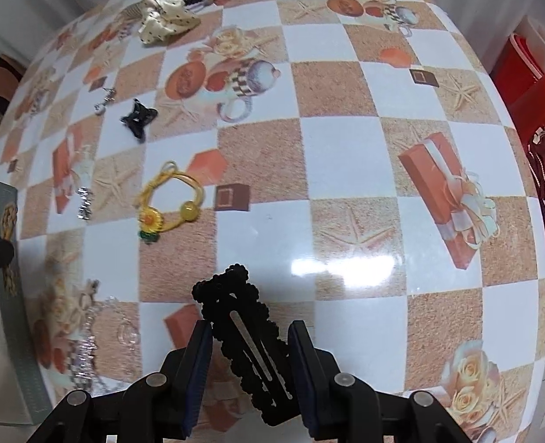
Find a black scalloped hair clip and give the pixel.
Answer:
(245, 340)

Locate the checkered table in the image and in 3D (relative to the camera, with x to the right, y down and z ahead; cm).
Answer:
(344, 172), at (5.0, -3.5, 18.2)

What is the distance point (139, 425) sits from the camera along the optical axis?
4.5cm

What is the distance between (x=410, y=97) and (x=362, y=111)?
0.164ft

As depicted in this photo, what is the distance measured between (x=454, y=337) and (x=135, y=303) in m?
0.233

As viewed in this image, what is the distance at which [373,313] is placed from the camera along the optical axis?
0.516ft

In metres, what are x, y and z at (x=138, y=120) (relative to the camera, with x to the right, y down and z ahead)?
(-0.114, -0.093, 0.207)

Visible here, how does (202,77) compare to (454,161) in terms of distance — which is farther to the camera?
(202,77)

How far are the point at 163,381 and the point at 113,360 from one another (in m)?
0.155

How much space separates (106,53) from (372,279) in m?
0.406

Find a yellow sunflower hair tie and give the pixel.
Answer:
(166, 207)

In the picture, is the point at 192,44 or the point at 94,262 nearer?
the point at 94,262

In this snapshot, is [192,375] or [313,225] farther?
[313,225]

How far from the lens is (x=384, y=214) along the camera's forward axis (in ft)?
0.564

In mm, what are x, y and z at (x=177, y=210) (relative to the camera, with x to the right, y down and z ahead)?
(-69, -9, 190)

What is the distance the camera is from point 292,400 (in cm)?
10.5

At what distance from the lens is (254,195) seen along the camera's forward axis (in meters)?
0.186

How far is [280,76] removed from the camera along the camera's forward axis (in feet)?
0.689

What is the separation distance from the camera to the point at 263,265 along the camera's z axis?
17.3cm

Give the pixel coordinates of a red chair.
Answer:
(543, 88)

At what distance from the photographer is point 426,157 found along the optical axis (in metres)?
0.178
